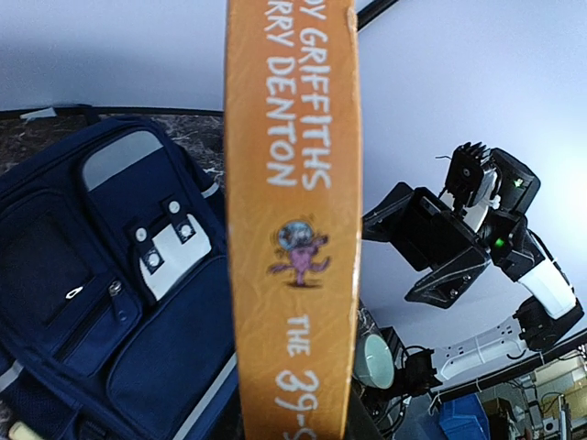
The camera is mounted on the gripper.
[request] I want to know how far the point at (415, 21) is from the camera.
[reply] 62.2 cm.
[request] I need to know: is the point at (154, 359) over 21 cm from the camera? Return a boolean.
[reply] True
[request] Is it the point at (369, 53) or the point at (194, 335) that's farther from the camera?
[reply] The point at (369, 53).
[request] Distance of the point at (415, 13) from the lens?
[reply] 61.6 cm.
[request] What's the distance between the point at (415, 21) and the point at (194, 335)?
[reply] 80.5 cm.
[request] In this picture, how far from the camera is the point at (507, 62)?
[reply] 54.1 cm.
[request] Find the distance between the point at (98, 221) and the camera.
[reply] 28.3 cm.
